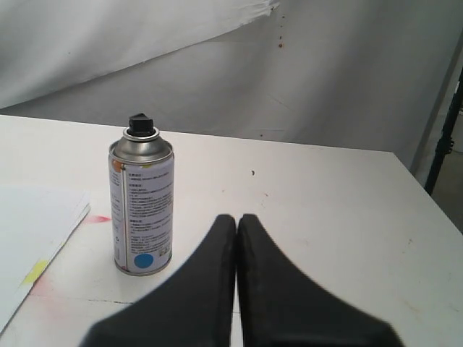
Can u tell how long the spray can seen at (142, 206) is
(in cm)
16.6 centimetres.

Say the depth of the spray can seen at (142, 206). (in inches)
13.1 inches.

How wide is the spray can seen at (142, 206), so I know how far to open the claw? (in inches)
2.4 inches.

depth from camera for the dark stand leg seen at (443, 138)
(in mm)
1027 millimetres.

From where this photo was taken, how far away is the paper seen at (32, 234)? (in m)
0.403 metres.

